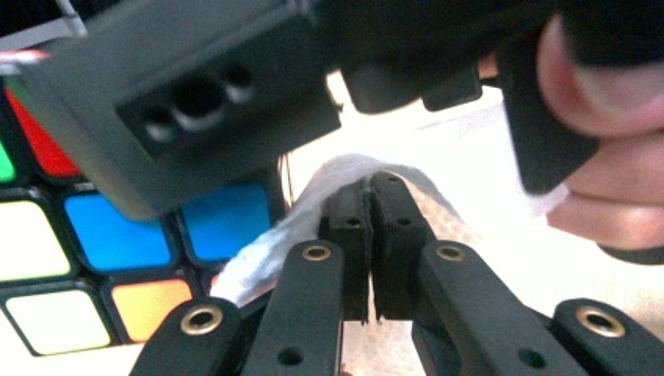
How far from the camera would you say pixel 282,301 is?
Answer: 6.7 cm
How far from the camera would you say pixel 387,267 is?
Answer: 9.0 cm
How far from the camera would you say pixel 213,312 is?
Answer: 6.8 cm
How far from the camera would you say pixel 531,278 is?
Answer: 19.4 cm
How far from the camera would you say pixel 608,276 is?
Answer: 19.1 cm
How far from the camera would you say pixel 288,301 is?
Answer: 6.7 cm
